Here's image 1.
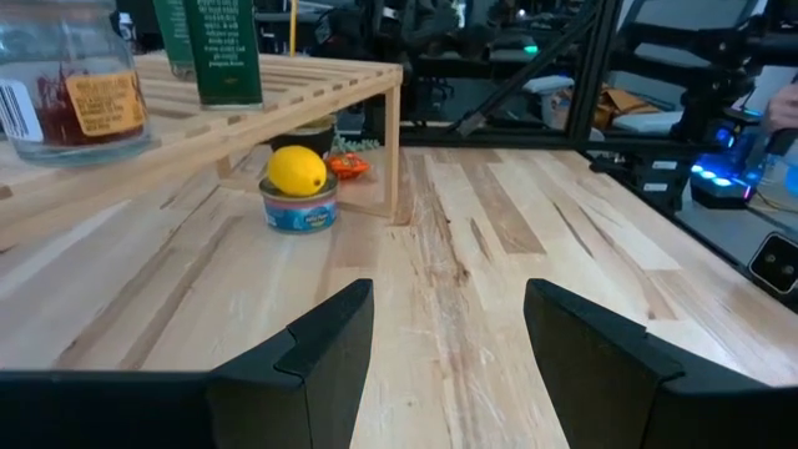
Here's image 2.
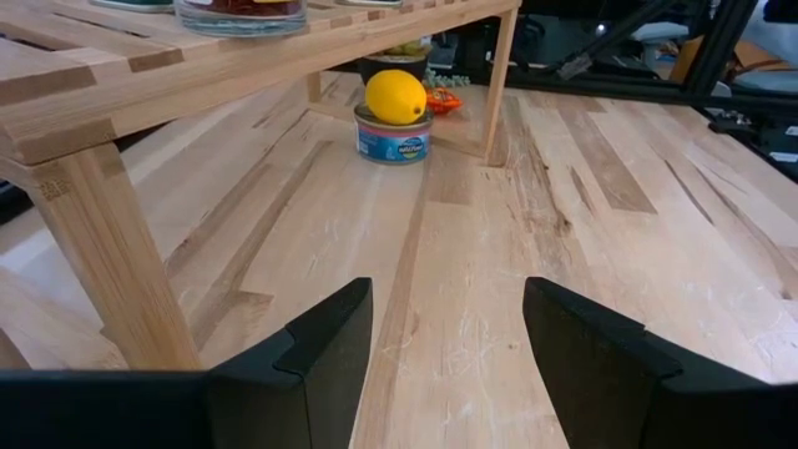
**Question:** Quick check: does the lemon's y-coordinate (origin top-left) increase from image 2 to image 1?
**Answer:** yes

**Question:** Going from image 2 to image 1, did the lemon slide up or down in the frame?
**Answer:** down

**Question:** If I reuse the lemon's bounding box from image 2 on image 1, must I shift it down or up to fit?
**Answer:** down

